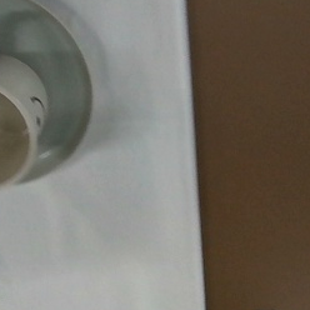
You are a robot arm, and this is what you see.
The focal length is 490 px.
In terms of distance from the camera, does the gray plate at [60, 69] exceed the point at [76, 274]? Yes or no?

No

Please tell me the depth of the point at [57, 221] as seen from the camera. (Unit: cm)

49.4 cm

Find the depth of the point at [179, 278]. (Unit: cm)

52.5 cm

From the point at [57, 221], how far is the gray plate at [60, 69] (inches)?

6.4 in

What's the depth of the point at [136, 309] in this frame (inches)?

21.4 in

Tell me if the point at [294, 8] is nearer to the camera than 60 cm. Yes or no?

Yes

